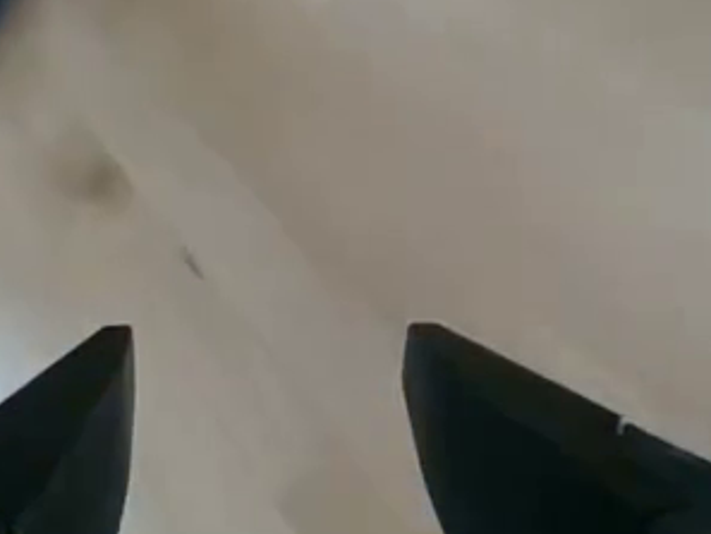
Camera-to-spot at pixel <489, 463> range (cm)?
The camera depth at the spot at pixel <489, 463> is 9.4 cm.
Camera-to-spot at pixel <633, 460> range (cm)?
The camera depth at the spot at pixel <633, 460> is 7.3 cm.
Camera-to-spot at pixel <530, 336> range (cm)?
The camera depth at the spot at pixel <530, 336> is 30.7 cm.
Camera-to-spot at pixel <637, 231> range (cm)?
The camera depth at the spot at pixel <637, 231> is 29.3 cm.
Camera-to-spot at pixel <22, 53> range (cm)?
The camera depth at the spot at pixel <22, 53> is 50.8 cm.
Camera-to-spot at pixel <683, 108> range (cm)?
The camera depth at the spot at pixel <683, 108> is 29.1 cm.
